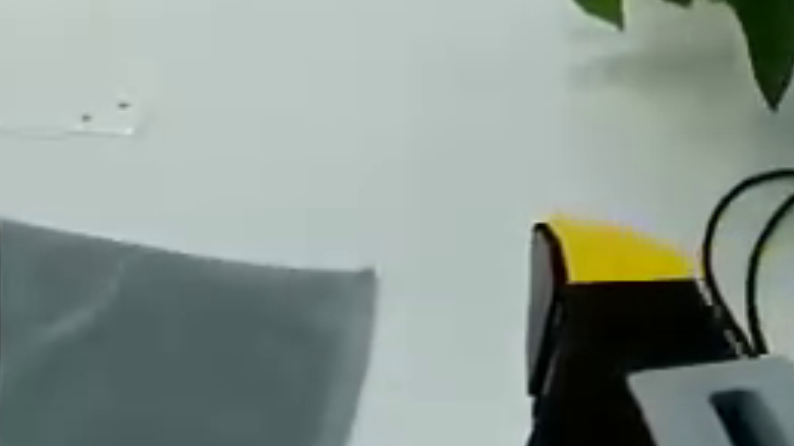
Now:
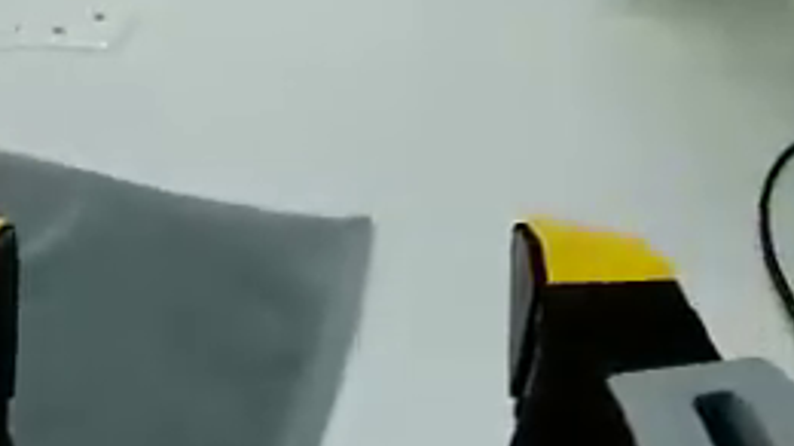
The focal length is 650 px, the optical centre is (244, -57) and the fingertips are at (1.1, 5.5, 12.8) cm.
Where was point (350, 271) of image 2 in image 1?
[360, 317]
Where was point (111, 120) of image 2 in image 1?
[142, 198]
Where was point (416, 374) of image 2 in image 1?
[420, 398]
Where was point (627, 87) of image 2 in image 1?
[589, 149]
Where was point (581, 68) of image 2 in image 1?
[549, 136]
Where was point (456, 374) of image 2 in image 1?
[454, 396]
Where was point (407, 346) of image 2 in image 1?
[411, 376]
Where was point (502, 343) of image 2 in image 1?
[520, 345]
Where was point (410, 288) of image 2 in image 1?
[411, 328]
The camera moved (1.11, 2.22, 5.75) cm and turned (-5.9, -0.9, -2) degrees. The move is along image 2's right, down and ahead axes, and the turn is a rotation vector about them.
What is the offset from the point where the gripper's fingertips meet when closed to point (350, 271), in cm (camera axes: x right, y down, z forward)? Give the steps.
Same point in image 1: (360, 317)
Lens distortion: too large to triangulate
Estimated depth: about 23.6 cm
Right of the camera: about 4.3 cm
Down from the camera: about 13.3 cm
From the fingertips = (right, down, depth) - fingertips = (4.3, 13.3, 23.6) - (1.1, 5.5, 12.8) = (3.2, 7.8, 10.8) cm
Between the fingers? no
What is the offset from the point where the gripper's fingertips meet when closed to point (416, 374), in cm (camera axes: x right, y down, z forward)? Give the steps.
Same point in image 1: (420, 398)
Lens distortion: too large to triangulate
Estimated depth: about 18.5 cm
Right of the camera: about 6.0 cm
Down from the camera: about 15.1 cm
From the fingertips = (right, down, depth) - fingertips = (6.0, 15.1, 18.5) - (1.1, 5.5, 12.8) = (4.9, 9.6, 5.7) cm
Between the fingers? no
